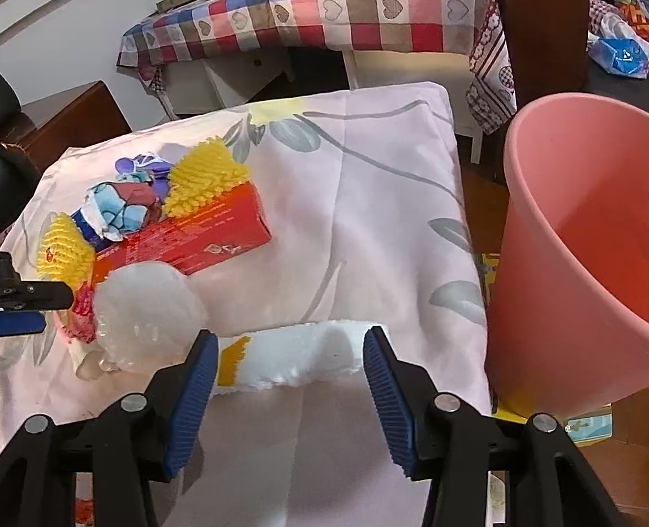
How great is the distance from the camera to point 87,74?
0.962 metres

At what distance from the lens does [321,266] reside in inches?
8.13

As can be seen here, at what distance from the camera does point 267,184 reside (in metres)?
0.259

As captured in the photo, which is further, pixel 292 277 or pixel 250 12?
pixel 250 12

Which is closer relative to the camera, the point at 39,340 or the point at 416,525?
the point at 416,525

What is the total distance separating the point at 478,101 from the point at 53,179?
2.761ft

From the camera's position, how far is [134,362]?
0.161 metres

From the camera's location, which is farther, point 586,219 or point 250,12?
point 250,12

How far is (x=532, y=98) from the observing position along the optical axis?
0.602m

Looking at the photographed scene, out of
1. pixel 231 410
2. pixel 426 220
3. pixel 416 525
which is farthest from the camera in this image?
pixel 426 220

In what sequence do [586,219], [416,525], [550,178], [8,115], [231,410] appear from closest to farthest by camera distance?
1. [416,525]
2. [231,410]
3. [550,178]
4. [586,219]
5. [8,115]

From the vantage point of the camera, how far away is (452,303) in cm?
17.0

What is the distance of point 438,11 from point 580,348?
2.443 ft

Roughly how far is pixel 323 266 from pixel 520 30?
0.674m

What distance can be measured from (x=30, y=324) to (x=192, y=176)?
16.9 cm

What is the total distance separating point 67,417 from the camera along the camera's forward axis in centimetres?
17.1

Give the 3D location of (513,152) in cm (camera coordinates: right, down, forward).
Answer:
(11.3, -6.3, 17.6)

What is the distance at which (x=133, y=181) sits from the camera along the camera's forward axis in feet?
0.707

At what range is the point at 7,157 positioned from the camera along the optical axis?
546 mm

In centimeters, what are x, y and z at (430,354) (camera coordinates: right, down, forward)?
(5.1, 4.3, 15.7)

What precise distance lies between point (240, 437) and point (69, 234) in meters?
0.204

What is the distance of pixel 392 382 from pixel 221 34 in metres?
1.111

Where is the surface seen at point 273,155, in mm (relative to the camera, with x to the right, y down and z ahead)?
(-41, -87, 270)
